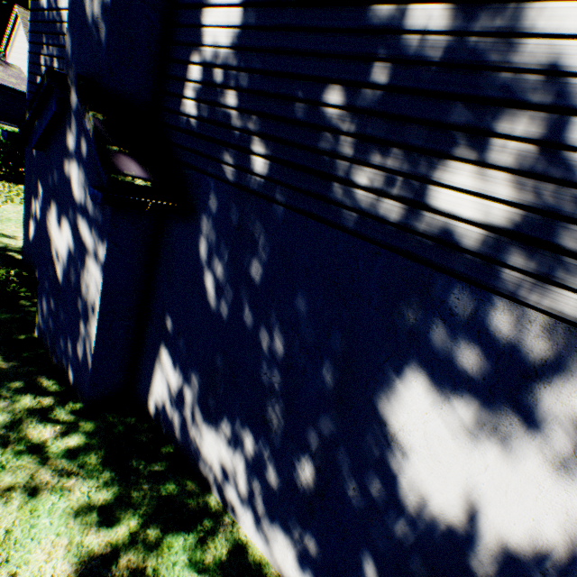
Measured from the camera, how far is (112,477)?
11.0ft

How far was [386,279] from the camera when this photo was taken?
7.02 feet

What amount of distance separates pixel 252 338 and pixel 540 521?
2421mm

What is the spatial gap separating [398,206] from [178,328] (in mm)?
2903

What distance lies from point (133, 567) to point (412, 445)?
287 cm

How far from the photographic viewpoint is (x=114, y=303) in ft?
11.9

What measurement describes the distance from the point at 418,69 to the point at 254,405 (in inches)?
123

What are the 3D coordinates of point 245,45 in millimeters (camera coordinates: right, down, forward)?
(-395, -2239, 2658)

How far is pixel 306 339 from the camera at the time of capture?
8.48ft

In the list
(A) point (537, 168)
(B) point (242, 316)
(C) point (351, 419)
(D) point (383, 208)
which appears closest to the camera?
(A) point (537, 168)

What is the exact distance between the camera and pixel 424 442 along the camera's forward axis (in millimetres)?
2098

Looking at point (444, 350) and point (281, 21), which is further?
point (281, 21)

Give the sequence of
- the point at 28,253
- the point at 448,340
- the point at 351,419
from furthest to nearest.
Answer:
the point at 28,253
the point at 351,419
the point at 448,340

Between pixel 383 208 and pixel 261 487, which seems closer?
pixel 383 208

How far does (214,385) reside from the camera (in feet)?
11.0

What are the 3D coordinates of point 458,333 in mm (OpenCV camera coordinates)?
(1125, 295, 1910)

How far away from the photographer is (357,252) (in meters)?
2.25

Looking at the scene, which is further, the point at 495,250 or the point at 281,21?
the point at 281,21

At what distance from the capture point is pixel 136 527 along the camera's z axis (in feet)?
9.89

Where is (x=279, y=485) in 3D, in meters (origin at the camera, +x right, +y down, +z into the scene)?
(-0.09, 2.00, 2.93)

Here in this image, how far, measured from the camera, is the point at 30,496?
296 cm

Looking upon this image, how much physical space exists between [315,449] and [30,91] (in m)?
8.11

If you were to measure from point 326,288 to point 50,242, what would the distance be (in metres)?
4.26
